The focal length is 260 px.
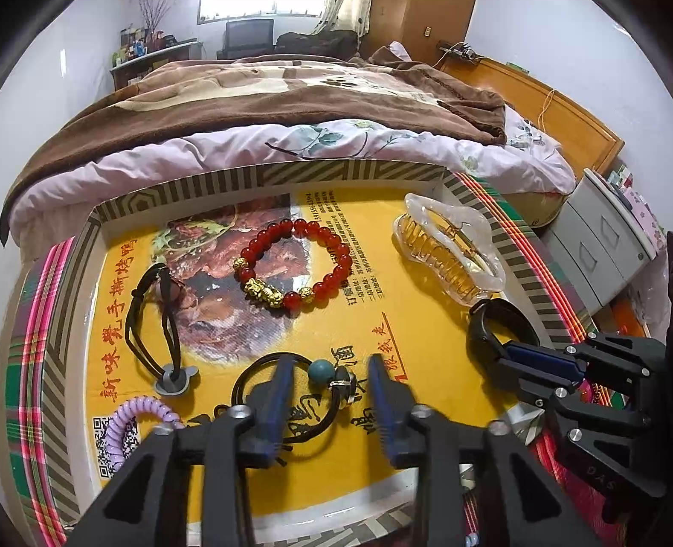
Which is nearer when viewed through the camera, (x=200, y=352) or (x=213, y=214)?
(x=200, y=352)

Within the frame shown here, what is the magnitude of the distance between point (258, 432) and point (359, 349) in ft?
0.261

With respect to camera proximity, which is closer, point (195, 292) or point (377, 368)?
point (377, 368)

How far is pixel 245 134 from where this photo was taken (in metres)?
0.402

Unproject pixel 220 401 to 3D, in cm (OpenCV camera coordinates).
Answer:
(-5.8, 6.3, 11.0)

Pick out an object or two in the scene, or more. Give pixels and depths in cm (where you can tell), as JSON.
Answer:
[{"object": "black hair tie", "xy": [289, 400]}, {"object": "lilac spiral hair tie", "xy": [123, 426]}, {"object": "teal bead", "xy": [318, 369], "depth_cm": 11.8}, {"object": "shallow tray", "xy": [268, 176], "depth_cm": 19.5}, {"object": "red bead bracelet", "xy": [294, 263]}, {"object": "bed", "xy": [294, 110], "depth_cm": 49.4}]

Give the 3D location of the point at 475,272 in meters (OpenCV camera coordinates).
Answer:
(0.085, -0.002, 0.144)

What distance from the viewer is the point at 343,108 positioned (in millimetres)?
546

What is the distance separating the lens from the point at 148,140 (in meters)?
0.364

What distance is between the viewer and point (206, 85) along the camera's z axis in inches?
22.75

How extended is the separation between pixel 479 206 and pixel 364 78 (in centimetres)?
111.2

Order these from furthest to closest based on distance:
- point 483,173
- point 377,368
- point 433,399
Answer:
1. point 483,173
2. point 433,399
3. point 377,368

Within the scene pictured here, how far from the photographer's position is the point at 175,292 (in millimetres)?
137

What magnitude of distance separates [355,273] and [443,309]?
64 mm

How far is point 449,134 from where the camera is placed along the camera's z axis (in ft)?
1.995

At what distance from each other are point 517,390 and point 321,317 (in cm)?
12.2

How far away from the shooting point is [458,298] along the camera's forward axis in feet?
0.541

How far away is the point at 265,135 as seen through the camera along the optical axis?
411mm
